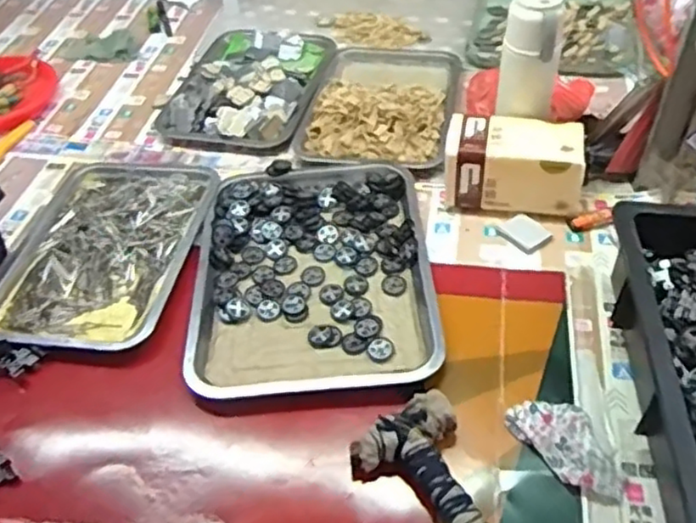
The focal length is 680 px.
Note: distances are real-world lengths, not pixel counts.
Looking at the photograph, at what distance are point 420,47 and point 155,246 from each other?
583mm

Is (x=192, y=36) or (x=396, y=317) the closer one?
(x=396, y=317)

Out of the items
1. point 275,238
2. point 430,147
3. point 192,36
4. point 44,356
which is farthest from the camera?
point 192,36

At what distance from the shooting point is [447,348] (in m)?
0.692

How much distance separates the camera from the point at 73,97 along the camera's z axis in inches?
43.46

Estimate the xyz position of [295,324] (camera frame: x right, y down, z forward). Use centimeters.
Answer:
(-5.6, 6.8, 73.0)

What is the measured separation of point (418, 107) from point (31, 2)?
880mm

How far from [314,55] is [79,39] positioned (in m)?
0.444

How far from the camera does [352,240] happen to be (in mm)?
811

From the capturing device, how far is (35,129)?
1.036 meters

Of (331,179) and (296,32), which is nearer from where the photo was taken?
(331,179)

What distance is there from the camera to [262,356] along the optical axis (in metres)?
0.706

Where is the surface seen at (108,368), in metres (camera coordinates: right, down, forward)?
(-0.247, 0.110, 0.701)

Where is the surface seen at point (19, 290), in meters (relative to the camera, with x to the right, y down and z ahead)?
(-0.379, 0.034, 0.786)

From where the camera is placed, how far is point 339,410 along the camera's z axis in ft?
2.137

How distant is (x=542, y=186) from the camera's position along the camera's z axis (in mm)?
794

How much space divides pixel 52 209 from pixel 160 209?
0.504ft

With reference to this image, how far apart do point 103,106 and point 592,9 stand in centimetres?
82.8

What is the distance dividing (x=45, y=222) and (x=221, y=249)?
0.820 ft

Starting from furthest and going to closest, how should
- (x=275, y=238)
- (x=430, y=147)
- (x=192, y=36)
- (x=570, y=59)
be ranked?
(x=192, y=36) > (x=570, y=59) > (x=430, y=147) > (x=275, y=238)

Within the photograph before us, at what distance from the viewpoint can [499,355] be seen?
68.3cm

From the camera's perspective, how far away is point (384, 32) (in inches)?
45.94

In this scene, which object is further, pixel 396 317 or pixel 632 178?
pixel 632 178
